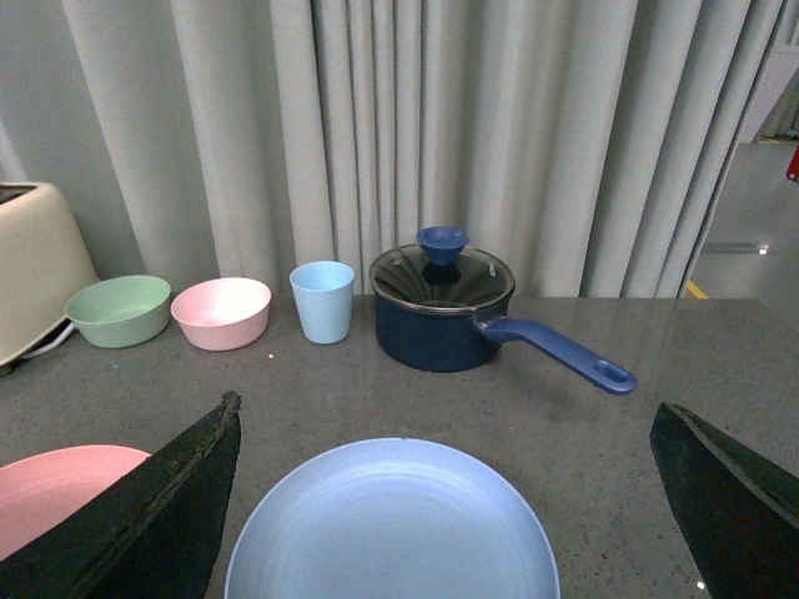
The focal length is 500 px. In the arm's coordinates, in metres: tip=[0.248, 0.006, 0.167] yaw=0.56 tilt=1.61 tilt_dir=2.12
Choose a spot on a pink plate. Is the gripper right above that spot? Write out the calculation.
Pink plate: at (45, 487)
Where the gripper would land: below the image
Gap right in the image ~ -0.303 m
Gap up in the image ~ 0.208 m
Image right, in the arm's axes = (cos(yaw), sin(yaw)) = (cos(0.56), sin(0.56)) = (0.847, 0.531)
Image up, in the arm's axes = (-sin(yaw), cos(yaw)) = (-0.531, 0.847)
Move = gap right * image right + gap up * image up = -0.303 * (0.847, 0.531) + 0.208 * (-0.531, 0.847) = (-0.367, 0.015) m
New position = tip + move = (0.248, 0.006) + (-0.367, 0.015) = (-0.119, 0.021) m
Length of the move = sqrt((-0.367)**2 + 0.015**2) = 0.367 m
Lined up (within 0.02 m)? 0.367 >= 0.02, so no
